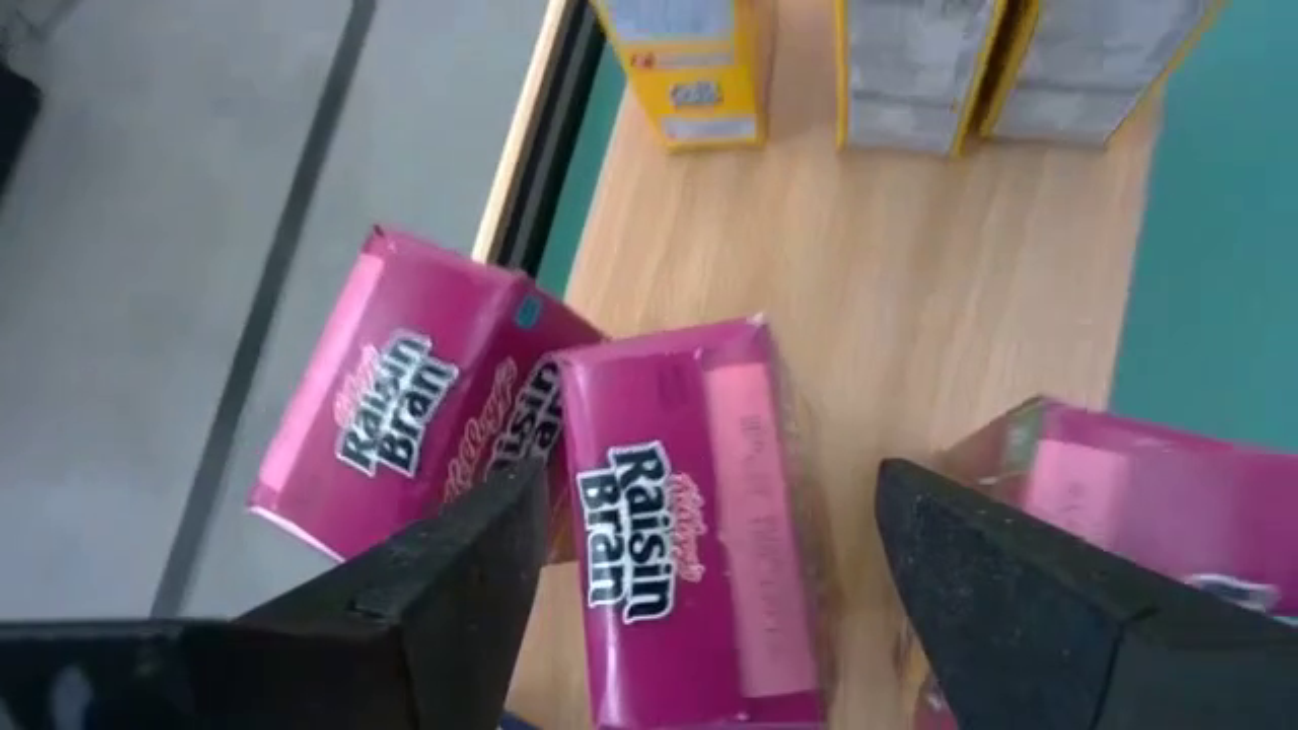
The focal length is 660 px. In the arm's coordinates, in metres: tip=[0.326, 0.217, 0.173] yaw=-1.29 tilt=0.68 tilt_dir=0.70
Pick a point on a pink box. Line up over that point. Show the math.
Pink box: at (1173, 497)
Where the gripper would land: (719, 487)
Offset right in the image ≈ 0.066 m
Offset up in the image ≈ -0.003 m
Image right, in the arm's axes = (cos(yaw), sin(yaw)) = (cos(-1.29), sin(-1.29)) = (0.277, -0.961)
Image up, in the arm's axes = (-sin(yaw), cos(yaw)) = (0.961, 0.277)
Move = offset right × image right + offset up × image up = 0.066 × (0.277, -0.961) + (-0.003) × (0.961, 0.277) = (0.015, -0.064) m
Goal = tip + move = (0.326, 0.217) + (0.015, -0.064) = (0.341, 0.153) m
Distance to move = √(0.015² + (-0.064)²) = 0.066 m
Lined up before moving (within 0.02 m)? 0.066 ≥ 0.02, so no
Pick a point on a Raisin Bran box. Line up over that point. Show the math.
Raisin Bran box: at (696, 599)
Where the gripper would land: (719, 487)
Offset right in the image ≈ -0.005 m
Offset up in the image ≈ -0.018 m
Image right, in the arm's axes = (cos(yaw), sin(yaw)) = (cos(-1.29), sin(-1.29)) = (0.277, -0.961)
Image up, in the arm's axes = (-sin(yaw), cos(yaw)) = (0.961, 0.277)
Move = offset right × image right + offset up × image up = -0.005 × (0.277, -0.961) + (-0.018) × (0.961, 0.277) = (-0.019, 0.000) m
Goal = tip + move = (0.326, 0.217) + (-0.019, 0.000) = (0.307, 0.217) m
Distance to move = √((-0.019)² + 0.000²) = 0.019 m
Lined up before moving (within 0.02 m)? 0.019 < 0.02, so yes
